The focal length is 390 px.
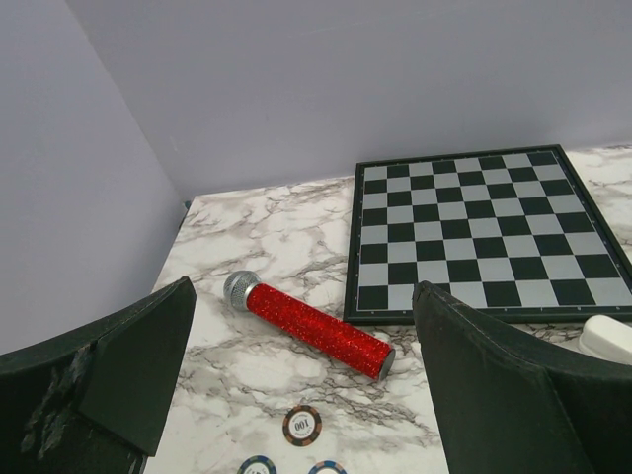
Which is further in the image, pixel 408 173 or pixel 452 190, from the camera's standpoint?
pixel 408 173

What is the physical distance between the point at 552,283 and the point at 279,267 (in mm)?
338

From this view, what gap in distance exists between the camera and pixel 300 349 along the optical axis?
0.45 m

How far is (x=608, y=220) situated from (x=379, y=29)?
0.39 metres

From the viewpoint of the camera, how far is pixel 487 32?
20.01 inches

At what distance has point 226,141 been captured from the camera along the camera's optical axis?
65.3 cm

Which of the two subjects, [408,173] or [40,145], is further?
[408,173]

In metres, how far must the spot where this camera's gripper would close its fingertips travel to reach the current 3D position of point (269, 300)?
0.32

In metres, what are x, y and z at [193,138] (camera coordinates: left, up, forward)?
(0.213, 0.175, 0.654)

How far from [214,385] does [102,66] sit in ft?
1.60

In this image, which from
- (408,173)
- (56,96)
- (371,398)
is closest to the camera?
(371,398)

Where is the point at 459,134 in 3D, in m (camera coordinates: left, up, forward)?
(-0.224, 0.170, 0.612)

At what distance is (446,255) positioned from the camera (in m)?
0.48

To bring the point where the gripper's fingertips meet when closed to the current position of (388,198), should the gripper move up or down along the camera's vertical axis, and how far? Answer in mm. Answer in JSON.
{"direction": "up", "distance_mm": 83}

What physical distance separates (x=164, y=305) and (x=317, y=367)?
1.096 feet

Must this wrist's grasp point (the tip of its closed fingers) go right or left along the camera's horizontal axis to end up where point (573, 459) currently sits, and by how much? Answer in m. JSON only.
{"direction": "right", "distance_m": 0.047}

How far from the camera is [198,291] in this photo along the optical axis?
0.55m

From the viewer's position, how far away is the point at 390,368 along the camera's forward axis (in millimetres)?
410

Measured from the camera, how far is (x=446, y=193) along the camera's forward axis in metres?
0.56

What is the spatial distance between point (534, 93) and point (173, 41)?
20.73 inches

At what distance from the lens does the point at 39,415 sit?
6.7cm

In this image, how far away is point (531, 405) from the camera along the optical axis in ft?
0.22

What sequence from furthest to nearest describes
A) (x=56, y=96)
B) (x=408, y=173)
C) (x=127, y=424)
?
(x=408, y=173), (x=56, y=96), (x=127, y=424)

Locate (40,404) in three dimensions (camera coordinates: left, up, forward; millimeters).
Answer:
(49, -29, 68)

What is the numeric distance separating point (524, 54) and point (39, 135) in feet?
2.07

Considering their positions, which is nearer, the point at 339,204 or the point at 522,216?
the point at 522,216

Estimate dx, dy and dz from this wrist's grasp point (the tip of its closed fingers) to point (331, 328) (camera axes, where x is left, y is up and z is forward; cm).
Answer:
(-2.0, -7.5, 27.0)
